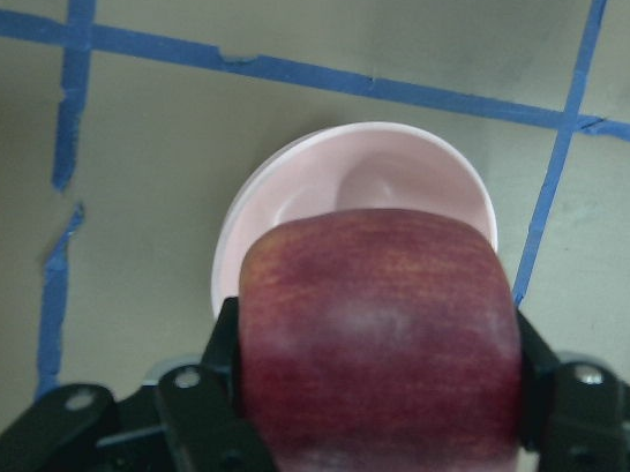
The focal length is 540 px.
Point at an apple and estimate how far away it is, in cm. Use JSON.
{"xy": [379, 330], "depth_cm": 12.1}
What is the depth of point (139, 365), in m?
0.252
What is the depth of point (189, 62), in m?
0.223
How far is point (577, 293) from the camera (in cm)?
32.6
